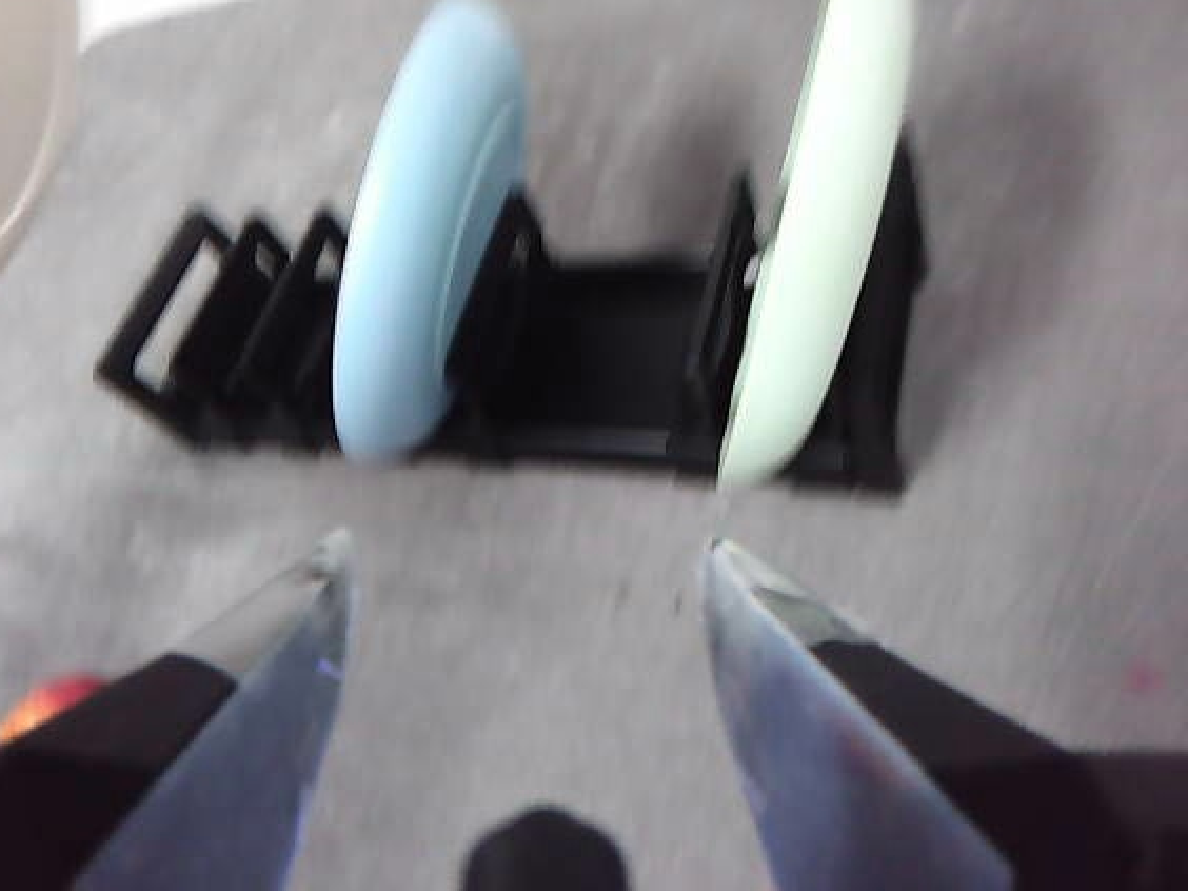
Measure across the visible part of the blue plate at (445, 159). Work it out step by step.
Physical size ≈ 18.6 cm
Opposite edges: (351, 456), (496, 11)
Apparent size = √((496 − 351)² + (456 − 11)²) = 468 px
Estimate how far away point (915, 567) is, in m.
0.355
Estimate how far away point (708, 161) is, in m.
0.522
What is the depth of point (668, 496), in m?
0.414
